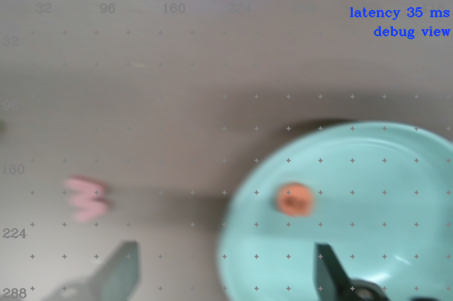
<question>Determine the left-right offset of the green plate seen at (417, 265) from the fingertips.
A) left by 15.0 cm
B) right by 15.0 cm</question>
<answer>B)</answer>
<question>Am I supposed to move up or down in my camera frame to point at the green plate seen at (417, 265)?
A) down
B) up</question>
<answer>A)</answer>
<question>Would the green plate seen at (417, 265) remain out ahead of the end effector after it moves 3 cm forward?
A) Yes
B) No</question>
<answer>A)</answer>
